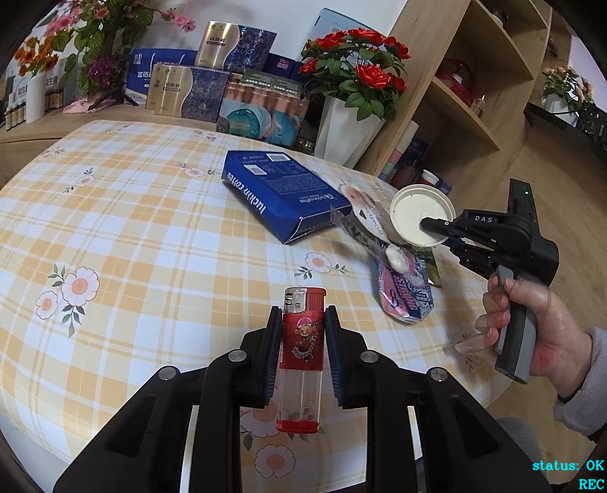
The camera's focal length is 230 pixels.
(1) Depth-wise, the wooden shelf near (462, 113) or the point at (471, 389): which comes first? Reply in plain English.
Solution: Should be the point at (471, 389).
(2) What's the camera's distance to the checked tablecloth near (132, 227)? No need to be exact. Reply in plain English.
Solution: Its depth is about 7 in.
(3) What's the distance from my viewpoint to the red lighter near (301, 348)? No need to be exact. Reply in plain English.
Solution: I'd estimate 4 in.
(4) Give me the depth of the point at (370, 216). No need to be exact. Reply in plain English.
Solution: I'd estimate 12 in.
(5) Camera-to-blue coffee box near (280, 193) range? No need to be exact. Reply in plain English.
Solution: 10 in.
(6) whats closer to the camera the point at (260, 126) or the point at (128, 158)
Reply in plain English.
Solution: Going with the point at (128, 158).
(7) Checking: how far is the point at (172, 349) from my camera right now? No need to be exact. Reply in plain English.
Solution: About 5 in from the camera.
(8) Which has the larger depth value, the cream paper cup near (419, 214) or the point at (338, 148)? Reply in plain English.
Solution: The more distant is the point at (338, 148).
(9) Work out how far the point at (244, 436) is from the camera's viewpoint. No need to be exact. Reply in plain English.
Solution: Somewhere near 4 in.
